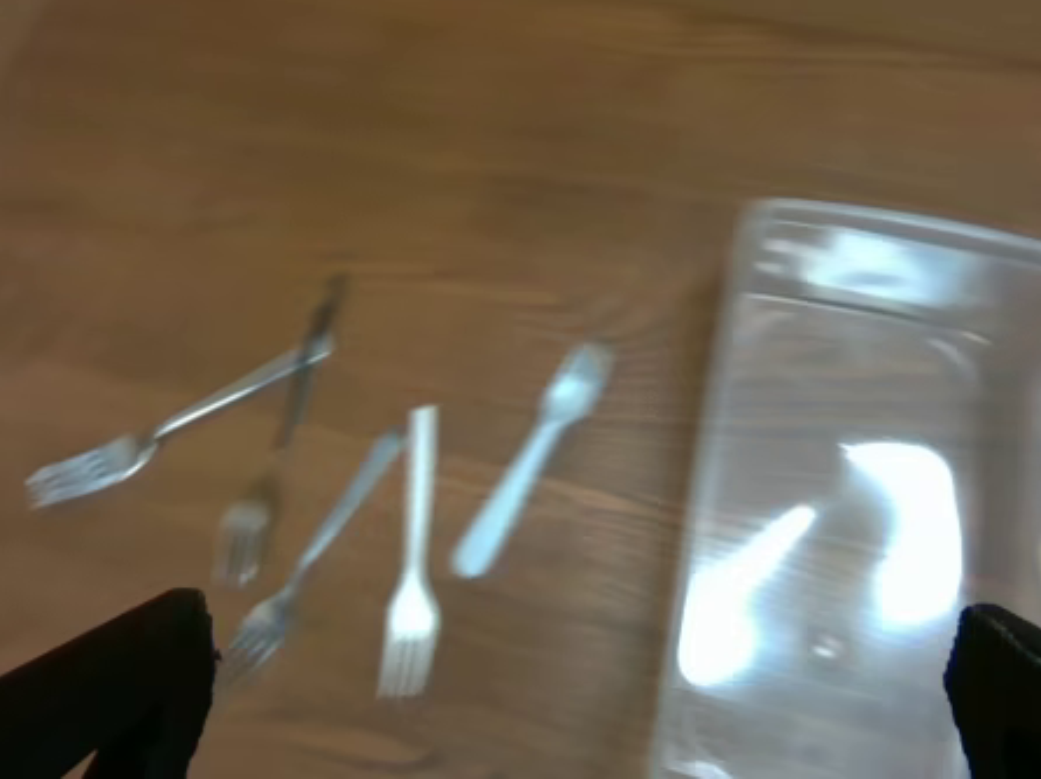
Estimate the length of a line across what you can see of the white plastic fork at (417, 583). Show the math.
Real size: about 15.7 cm
Edge pixels: (404, 696), (436, 425)
Apparent size = sqrt((436 - 404)^2 + (696 - 425)^2) = 273 px
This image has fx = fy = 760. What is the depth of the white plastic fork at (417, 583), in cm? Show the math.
Depth = focal length * real size / apparent size = 760 * 15.7 / 273 = 43.7 cm
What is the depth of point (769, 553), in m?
0.444
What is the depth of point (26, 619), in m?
0.445
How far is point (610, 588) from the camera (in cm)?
44.0
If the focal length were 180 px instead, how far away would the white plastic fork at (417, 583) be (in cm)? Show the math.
Depth = focal length * real size / apparent size = 180 * 15.7 / 273 = 10.4 cm
